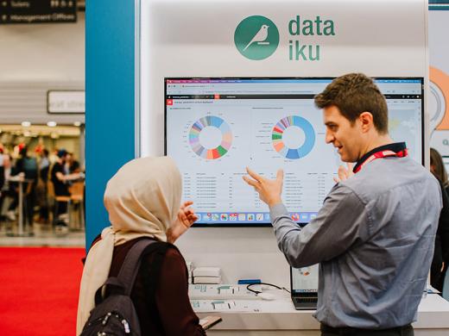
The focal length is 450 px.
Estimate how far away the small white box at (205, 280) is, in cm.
276.6
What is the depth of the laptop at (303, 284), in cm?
258.6
